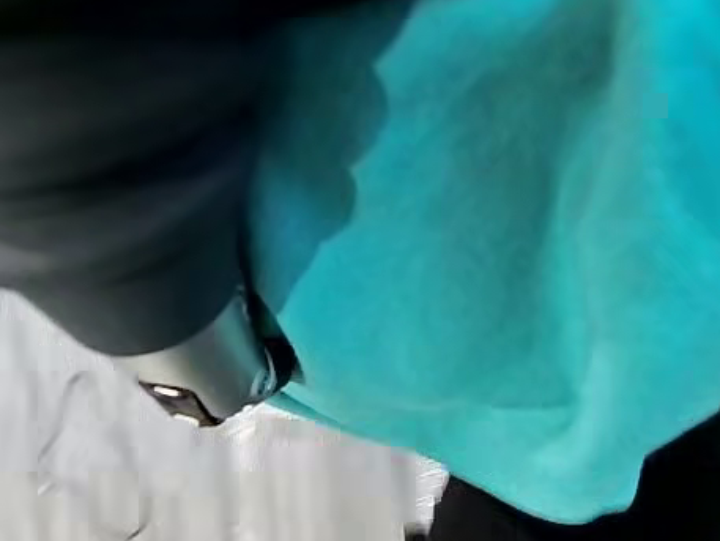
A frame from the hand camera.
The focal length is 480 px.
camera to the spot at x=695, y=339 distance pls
Roughly 0.082 m from the viewpoint.
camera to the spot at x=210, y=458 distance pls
Roughly 0.888 m from the viewpoint.
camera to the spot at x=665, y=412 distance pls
Roughly 0.089 m from the viewpoint.
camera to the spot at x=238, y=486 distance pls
Roughly 0.856 m from the viewpoint.
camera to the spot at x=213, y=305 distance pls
Roughly 0.088 m from the viewpoint.
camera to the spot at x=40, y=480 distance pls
Roughly 1.088 m from the viewpoint.
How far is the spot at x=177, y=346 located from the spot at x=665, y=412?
It comes to 0.091 m.
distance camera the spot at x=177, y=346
The spot at x=177, y=346 sits about 0.087 m away.
